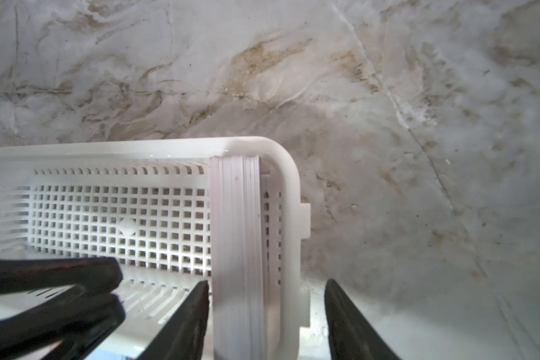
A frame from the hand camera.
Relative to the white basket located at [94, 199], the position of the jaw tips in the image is lower.
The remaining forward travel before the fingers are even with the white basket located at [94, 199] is 8.5 cm.
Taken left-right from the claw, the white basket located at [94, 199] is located 14.1 cm to the left.
